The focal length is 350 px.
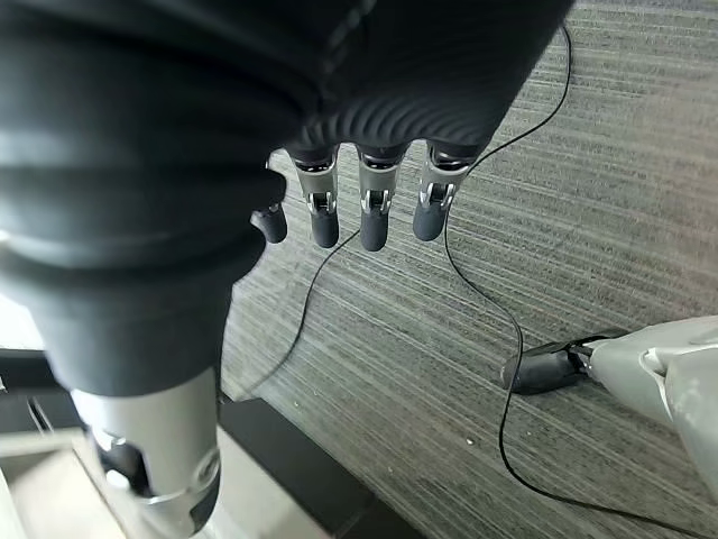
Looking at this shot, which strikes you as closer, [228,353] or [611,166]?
[611,166]

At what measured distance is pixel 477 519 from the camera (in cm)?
57.8

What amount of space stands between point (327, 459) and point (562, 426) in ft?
1.362

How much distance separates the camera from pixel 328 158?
0.146 m

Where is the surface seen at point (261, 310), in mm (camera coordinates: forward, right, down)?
(842, -190, 52)

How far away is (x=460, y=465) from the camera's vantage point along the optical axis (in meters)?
0.599

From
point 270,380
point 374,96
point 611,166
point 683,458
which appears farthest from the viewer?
point 270,380

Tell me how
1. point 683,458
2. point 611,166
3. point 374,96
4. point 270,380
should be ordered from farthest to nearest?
1. point 270,380
2. point 611,166
3. point 683,458
4. point 374,96

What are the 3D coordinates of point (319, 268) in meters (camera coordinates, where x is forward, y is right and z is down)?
(0.782, -0.049, -0.044)

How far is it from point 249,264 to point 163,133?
29 mm

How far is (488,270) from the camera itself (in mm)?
621

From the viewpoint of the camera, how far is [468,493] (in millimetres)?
588

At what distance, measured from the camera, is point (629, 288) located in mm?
529

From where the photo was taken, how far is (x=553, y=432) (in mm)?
547

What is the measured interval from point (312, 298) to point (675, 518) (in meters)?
0.676

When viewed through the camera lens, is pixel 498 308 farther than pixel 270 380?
No

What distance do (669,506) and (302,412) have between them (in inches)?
23.81

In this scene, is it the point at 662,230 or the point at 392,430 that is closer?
the point at 662,230

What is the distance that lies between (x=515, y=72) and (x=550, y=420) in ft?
2.029

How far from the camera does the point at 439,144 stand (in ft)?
0.348

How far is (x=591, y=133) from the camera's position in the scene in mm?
580

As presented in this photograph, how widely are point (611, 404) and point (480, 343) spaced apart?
198mm

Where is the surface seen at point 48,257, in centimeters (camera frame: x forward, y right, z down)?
(4.6, -3.8, -0.4)
